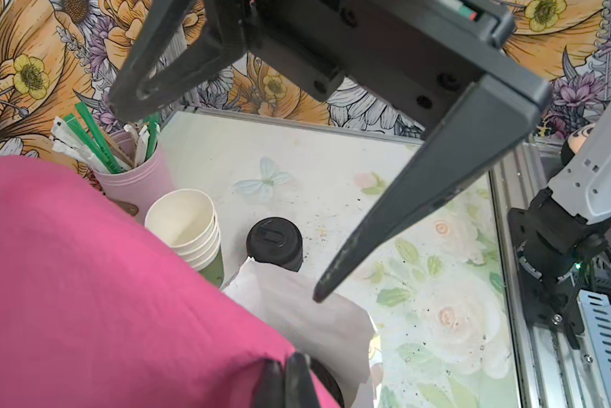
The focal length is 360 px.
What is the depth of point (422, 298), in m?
0.55
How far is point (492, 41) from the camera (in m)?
0.12
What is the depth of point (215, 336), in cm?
9.4
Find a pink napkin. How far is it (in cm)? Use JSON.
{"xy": [95, 357], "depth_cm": 9.9}
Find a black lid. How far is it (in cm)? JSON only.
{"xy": [275, 240], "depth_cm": 56.4}
